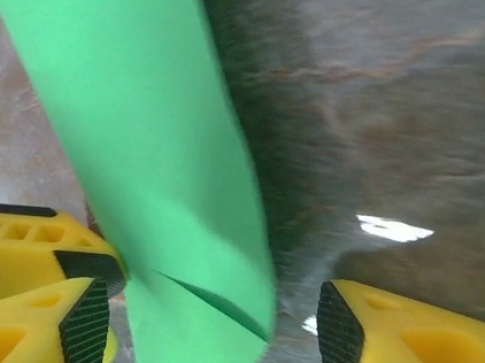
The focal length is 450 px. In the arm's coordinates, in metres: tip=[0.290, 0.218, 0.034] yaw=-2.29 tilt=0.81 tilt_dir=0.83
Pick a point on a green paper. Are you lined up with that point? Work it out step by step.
Green paper: at (98, 0)
Going straight down, the gripper lands at: (259, 264)
Gap right in the picture ≈ -0.045 m
Gap up in the picture ≈ 0.055 m
Picture right, in the arm's axes = (cos(yaw), sin(yaw)) = (cos(-2.29), sin(-2.29)) = (-0.659, -0.752)
Picture up, in the arm's axes = (-sin(yaw), cos(yaw)) = (0.752, -0.659)
Move = gap right · picture right + gap up · picture up = -0.045 · (-0.659, -0.752) + 0.055 · (0.752, -0.659) = (0.071, -0.002) m
Goal = tip + move = (0.290, 0.218) + (0.071, -0.002) = (0.361, 0.216) m
Distance to move = √(0.071² + (-0.002)²) = 0.071 m
Lined up (within 0.02 m)? 0.071 ≥ 0.02, so no
